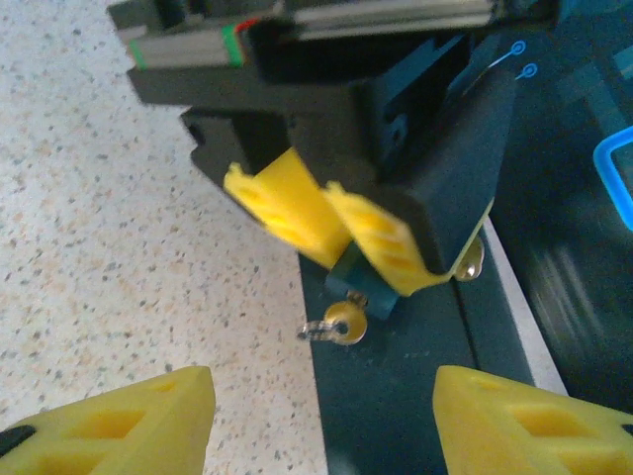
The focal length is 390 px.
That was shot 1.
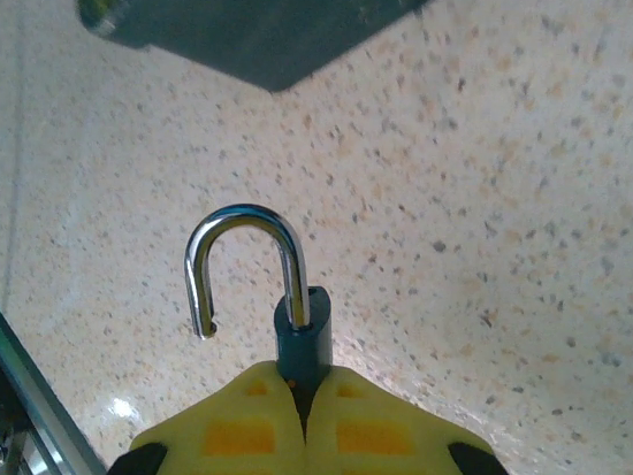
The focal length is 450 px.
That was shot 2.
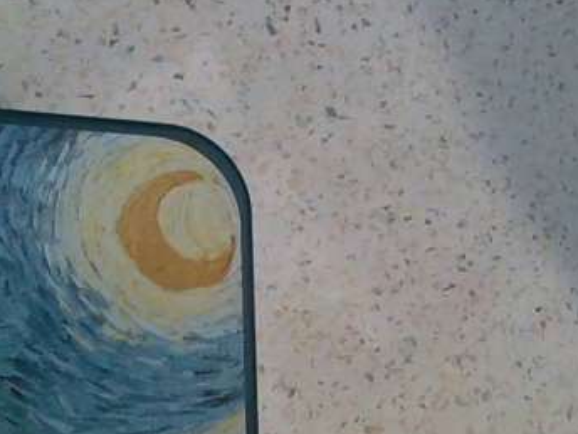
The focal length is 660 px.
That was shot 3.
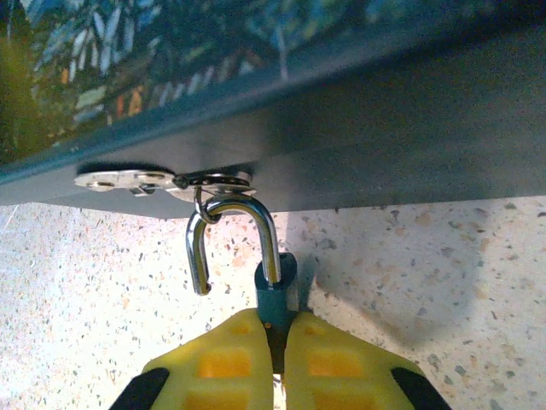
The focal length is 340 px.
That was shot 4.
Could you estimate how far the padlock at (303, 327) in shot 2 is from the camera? 86 millimetres
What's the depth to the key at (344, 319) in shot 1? 123 millimetres
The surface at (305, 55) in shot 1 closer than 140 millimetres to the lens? Yes
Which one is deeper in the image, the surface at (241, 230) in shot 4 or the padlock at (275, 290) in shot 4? The surface at (241, 230) in shot 4
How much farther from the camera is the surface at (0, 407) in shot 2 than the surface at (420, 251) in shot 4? 231 millimetres
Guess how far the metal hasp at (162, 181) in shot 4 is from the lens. 67 millimetres
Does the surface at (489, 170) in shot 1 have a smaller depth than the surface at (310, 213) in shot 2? Yes
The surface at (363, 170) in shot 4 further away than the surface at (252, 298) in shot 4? No
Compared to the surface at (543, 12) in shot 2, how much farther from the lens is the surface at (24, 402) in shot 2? 195 millimetres
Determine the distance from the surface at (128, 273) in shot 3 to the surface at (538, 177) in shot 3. 180 millimetres
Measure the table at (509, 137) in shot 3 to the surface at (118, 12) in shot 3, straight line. 138 millimetres
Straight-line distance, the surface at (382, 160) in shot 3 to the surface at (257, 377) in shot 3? 81 millimetres
